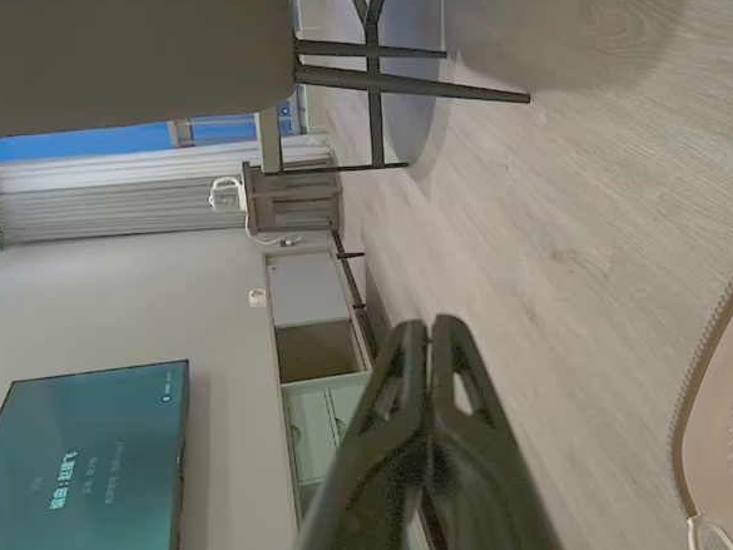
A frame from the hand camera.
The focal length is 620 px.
When you look at this photo, can you tell me which of the two, point column 607, row 216 or point column 405, row 238, is positioned farther away from the camera that took it?

Point column 405, row 238

How much distance lies between point column 119, row 229 and the wall television at column 58, row 506, point to point in feet? Round it.

About 6 feet

What depth does the camera see the wall television at column 58, row 506 at in feet? Round it.

About 7 feet

Range to point column 119, row 229 in feet? Round it.

About 12 feet

What depth does the camera see point column 442, row 24 at in feet? Round it.

About 5 feet

What's the depth of point column 657, row 521 in this frame in feet? Round it.

About 3 feet

Guess how far point column 395, row 178 is from the lens. Give it in feet. Round it.

About 7 feet

